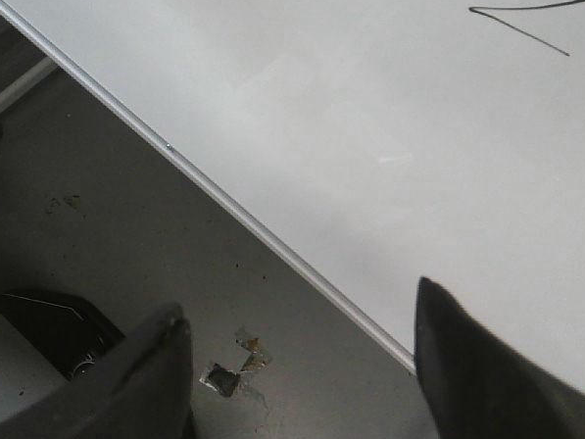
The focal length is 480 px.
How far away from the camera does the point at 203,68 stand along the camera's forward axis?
0.387 metres

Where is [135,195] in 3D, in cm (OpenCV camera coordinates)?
(-37.1, -5.7, 114.9)

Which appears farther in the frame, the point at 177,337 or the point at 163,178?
the point at 163,178

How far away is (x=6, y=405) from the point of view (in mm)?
685

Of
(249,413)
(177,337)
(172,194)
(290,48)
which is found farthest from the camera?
(172,194)

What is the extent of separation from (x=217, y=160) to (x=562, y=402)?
387 millimetres

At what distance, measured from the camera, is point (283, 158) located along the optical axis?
0.389 metres

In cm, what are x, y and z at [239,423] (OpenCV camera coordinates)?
(-11.1, 42.9, 103.9)

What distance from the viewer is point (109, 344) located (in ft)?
3.175

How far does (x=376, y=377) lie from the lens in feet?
3.572

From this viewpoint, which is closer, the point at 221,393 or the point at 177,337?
the point at 177,337

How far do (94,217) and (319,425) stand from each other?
0.685 m

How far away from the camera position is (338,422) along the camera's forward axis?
1.057m

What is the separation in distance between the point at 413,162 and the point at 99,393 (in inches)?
11.20

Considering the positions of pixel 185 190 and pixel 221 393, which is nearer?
pixel 221 393

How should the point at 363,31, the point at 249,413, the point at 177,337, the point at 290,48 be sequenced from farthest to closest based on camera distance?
the point at 249,413 → the point at 290,48 → the point at 363,31 → the point at 177,337

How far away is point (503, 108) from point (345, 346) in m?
0.889

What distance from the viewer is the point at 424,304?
0.109 meters

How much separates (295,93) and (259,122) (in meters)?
0.046

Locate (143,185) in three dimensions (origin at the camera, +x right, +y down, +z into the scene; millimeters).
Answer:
(-355, -81, 1156)

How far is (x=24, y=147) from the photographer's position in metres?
1.150

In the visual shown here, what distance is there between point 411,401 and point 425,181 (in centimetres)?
87.9

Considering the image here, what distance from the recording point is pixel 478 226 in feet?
1.075
